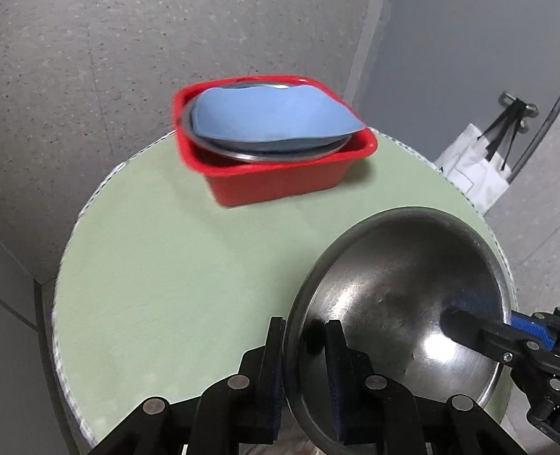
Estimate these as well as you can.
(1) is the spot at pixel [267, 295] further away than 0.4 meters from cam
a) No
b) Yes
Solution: a
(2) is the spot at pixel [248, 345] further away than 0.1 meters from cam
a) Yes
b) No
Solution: a
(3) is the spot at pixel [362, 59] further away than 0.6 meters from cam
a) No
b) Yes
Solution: b
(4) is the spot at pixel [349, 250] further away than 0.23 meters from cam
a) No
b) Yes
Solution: a
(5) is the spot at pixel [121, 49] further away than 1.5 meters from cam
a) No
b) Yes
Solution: a
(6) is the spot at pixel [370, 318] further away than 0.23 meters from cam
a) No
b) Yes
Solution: a
